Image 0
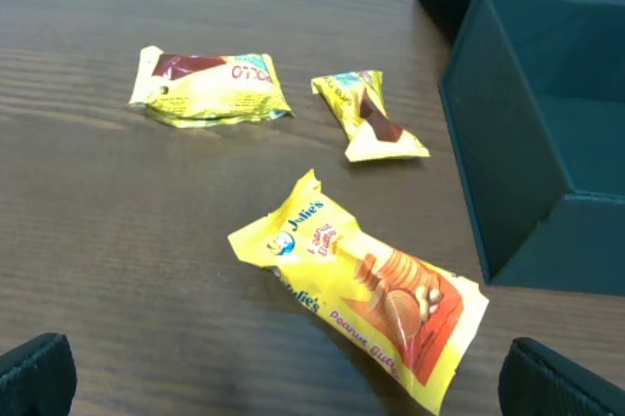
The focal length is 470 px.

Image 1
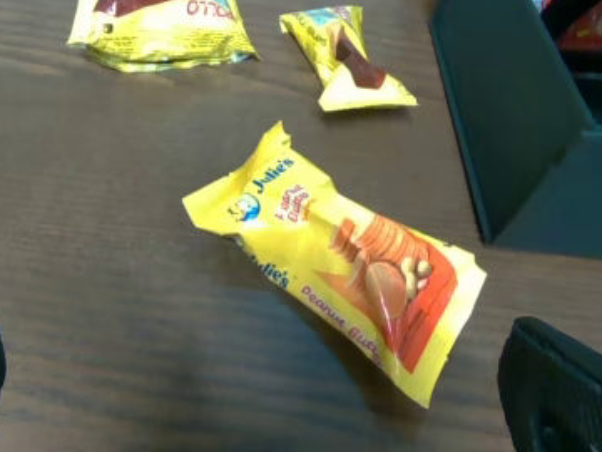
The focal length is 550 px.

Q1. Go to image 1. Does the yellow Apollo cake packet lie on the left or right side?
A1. left

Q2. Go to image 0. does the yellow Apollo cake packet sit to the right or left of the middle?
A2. left

